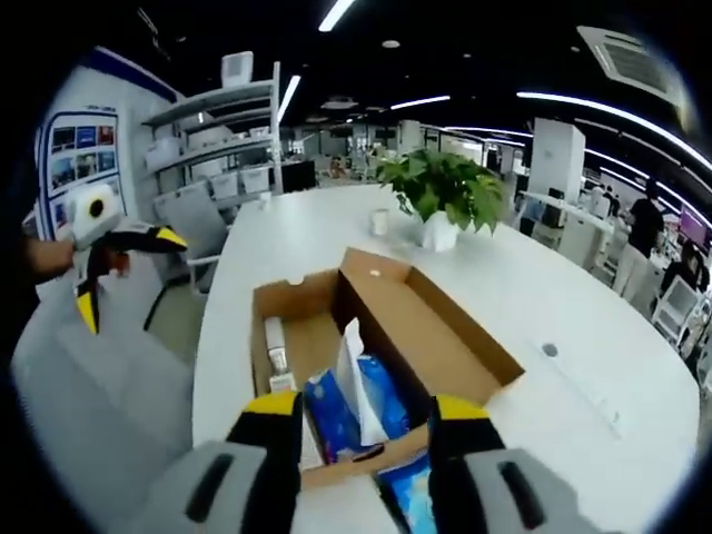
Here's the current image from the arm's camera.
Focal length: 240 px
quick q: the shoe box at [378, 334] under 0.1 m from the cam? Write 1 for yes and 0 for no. 0
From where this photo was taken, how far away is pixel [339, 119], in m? roughly 5.342 m
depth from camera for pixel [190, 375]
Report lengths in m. roughly 0.293 m
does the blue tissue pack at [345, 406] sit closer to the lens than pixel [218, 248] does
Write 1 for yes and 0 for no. 1
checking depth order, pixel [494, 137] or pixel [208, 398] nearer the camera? pixel [208, 398]
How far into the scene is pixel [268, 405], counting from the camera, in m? roughly 0.088 m
